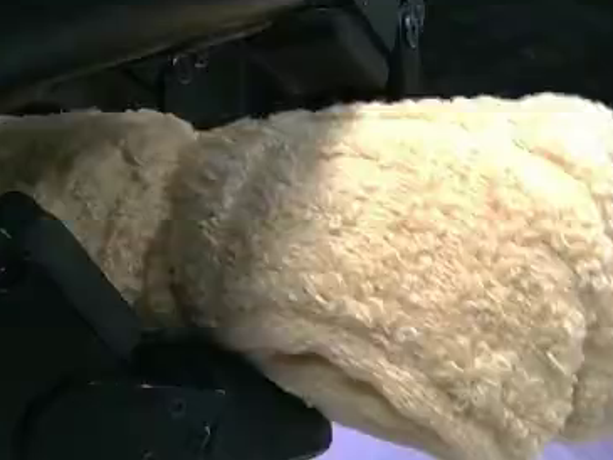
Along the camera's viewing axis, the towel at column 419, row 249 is 0.095m out.
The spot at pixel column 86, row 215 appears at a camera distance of 0.100m.
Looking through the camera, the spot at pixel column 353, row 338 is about 0.094m away.
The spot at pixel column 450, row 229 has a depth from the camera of 0.095m.
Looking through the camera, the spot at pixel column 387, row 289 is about 0.094m away.
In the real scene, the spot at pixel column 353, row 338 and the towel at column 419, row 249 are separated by 0.016m, point to point.
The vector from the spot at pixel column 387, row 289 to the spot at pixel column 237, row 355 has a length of 0.026m.
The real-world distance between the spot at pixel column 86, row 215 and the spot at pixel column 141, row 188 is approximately 0.009m.
